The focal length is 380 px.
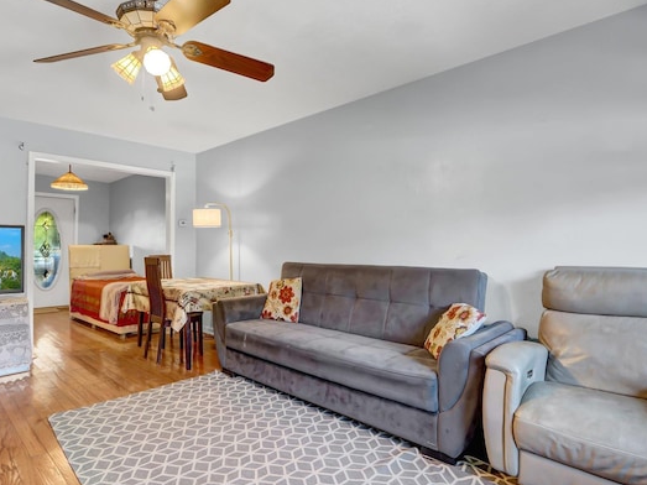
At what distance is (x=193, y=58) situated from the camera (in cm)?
200

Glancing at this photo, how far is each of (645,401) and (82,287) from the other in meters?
6.31

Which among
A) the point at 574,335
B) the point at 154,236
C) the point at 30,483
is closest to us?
the point at 30,483

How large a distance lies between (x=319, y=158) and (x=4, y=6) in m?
2.52

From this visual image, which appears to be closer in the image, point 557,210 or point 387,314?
point 557,210

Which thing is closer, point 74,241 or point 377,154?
point 377,154

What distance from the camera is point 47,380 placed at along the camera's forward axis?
3170 millimetres

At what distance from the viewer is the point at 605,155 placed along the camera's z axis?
7.55ft

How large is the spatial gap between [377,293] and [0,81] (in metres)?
3.43

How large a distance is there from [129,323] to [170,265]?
1.00 meters

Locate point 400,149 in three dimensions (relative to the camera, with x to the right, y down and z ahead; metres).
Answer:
(0.63, -0.77, 3.17)

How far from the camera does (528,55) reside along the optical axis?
2566 mm

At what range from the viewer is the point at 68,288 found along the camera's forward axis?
6.85m

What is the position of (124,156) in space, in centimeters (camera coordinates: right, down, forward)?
(-248, -107, 459)

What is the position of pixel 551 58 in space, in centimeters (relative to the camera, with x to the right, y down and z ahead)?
(145, -118, 248)

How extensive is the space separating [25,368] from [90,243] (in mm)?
4497

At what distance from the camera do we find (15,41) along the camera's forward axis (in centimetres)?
232

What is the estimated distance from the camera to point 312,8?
6.82ft

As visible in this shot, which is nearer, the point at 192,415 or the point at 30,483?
the point at 30,483

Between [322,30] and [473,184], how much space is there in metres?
1.48

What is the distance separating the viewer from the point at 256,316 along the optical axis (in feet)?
11.4

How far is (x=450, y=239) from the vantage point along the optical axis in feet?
9.50

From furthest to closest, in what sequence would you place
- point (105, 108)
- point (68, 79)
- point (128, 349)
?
1. point (128, 349)
2. point (105, 108)
3. point (68, 79)
